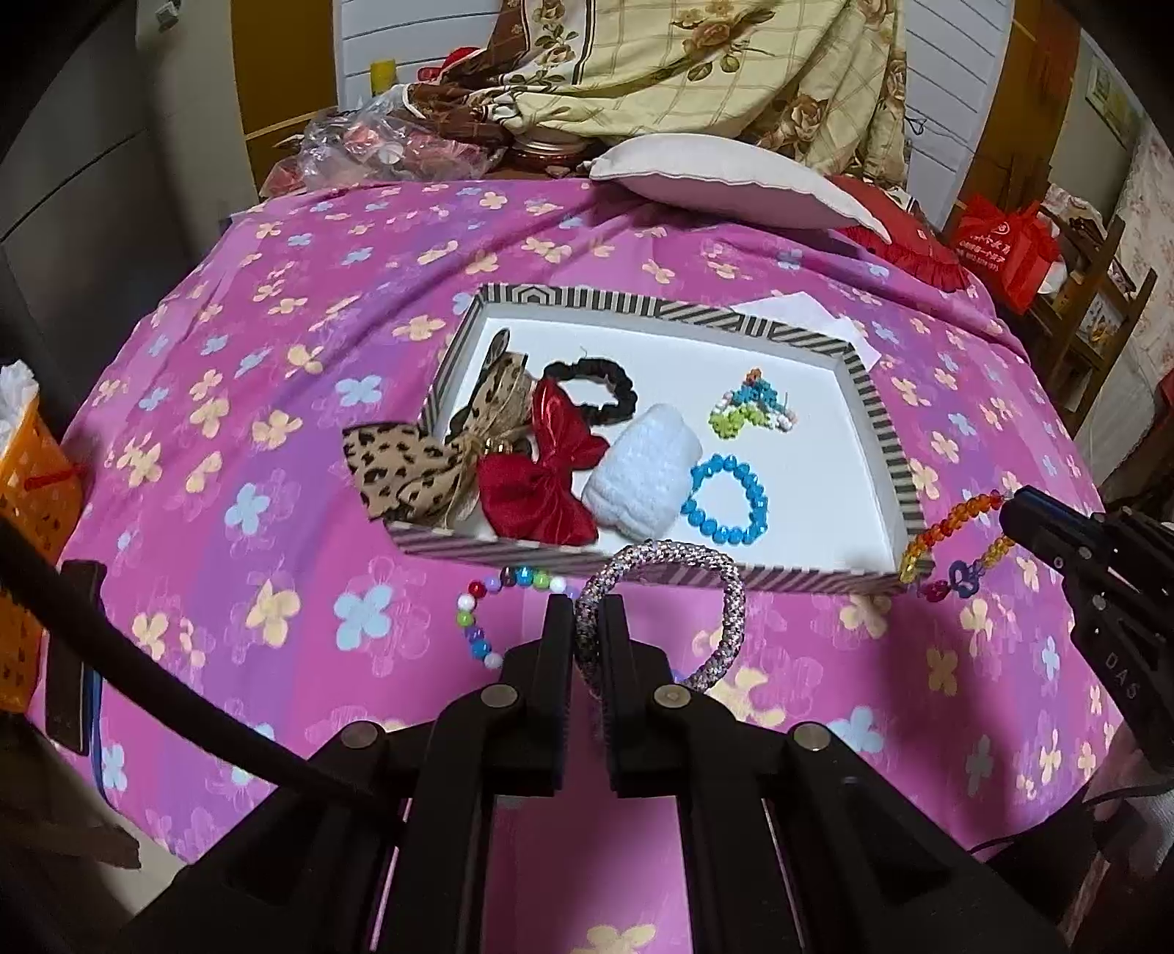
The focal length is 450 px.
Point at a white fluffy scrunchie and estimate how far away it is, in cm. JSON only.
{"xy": [642, 481], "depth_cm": 23.1}
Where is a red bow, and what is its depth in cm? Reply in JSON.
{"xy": [527, 501], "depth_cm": 24.3}
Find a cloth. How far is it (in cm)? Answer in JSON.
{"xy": [254, 577], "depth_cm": 22.3}
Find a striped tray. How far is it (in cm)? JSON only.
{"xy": [425, 541], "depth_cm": 22.5}
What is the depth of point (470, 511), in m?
0.23
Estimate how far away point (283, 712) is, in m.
0.18
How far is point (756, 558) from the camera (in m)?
0.26
